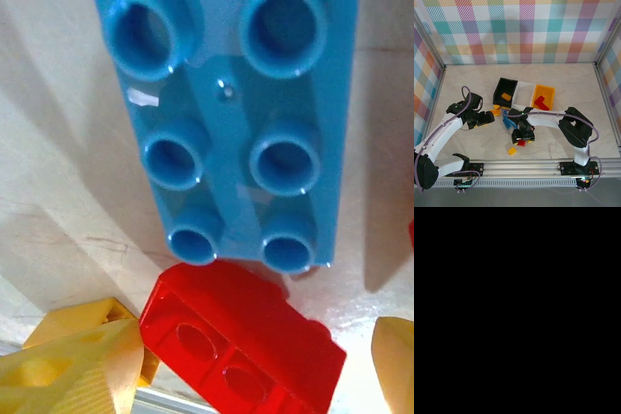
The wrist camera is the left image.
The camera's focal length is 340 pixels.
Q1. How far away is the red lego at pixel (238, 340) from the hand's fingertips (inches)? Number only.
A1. 0.6

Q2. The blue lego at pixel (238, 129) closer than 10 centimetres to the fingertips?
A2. Yes

